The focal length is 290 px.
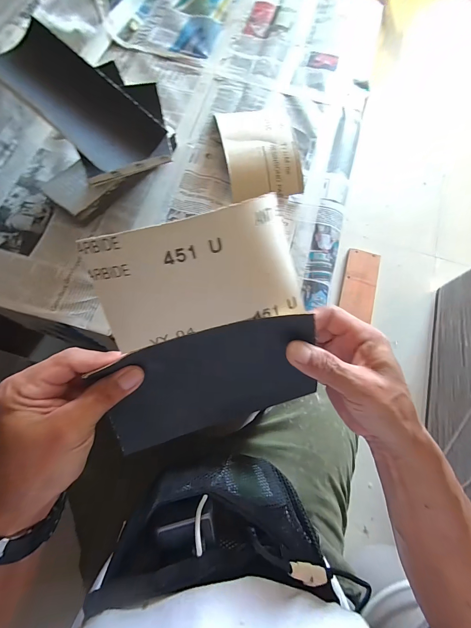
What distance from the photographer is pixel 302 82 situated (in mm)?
495

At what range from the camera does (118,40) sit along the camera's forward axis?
1.651 feet

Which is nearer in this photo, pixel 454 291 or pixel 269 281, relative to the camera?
pixel 269 281

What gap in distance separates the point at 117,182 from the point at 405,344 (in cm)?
86.2

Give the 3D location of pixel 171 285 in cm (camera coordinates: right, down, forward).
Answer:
(-4.7, -2.1, 21.0)

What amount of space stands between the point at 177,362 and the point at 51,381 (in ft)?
0.324

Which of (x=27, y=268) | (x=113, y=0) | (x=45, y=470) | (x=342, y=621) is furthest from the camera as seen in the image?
(x=113, y=0)

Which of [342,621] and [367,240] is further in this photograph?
[367,240]

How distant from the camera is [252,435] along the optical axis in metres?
0.498

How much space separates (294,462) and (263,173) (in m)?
0.449

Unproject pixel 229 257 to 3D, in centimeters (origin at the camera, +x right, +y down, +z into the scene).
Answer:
(-0.4, -4.1, 20.9)

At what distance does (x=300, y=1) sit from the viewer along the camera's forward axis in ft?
1.847

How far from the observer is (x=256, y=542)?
0.881 feet

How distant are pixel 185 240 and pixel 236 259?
39mm

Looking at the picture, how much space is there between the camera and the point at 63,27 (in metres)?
0.420

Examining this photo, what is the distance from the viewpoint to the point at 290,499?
343 millimetres

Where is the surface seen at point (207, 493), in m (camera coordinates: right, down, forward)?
(-0.028, 0.178, 0.287)

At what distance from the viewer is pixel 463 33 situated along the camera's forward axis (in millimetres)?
1381

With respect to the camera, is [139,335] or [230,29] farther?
[230,29]

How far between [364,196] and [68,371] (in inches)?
44.01

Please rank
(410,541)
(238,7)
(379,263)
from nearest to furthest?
(410,541) < (238,7) < (379,263)

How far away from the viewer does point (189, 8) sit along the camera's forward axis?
1.789 feet

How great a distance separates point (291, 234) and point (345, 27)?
1.540 ft
